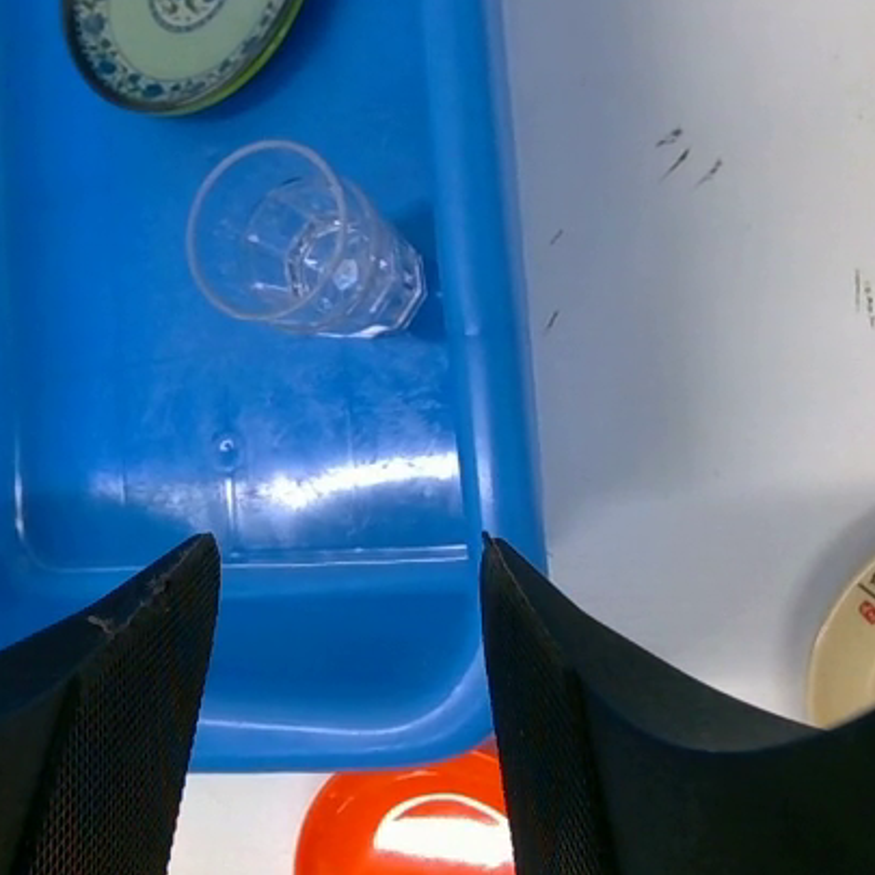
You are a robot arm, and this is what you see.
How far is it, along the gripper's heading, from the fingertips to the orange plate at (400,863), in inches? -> ~0.9 in
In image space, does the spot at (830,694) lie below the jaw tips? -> Yes
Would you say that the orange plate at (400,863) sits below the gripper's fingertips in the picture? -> Yes
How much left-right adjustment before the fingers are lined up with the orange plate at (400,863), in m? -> Right 0.015 m
